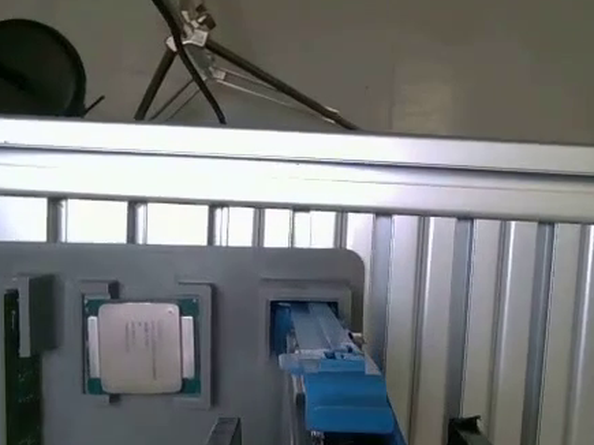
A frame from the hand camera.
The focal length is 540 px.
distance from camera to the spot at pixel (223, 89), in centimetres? 106.8 cm
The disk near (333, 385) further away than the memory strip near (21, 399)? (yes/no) no
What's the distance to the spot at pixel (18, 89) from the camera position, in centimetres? 100.0 cm
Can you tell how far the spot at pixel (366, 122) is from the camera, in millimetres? 1087 mm
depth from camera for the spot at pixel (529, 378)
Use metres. 0.270 m
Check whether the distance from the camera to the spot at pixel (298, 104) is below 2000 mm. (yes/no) yes
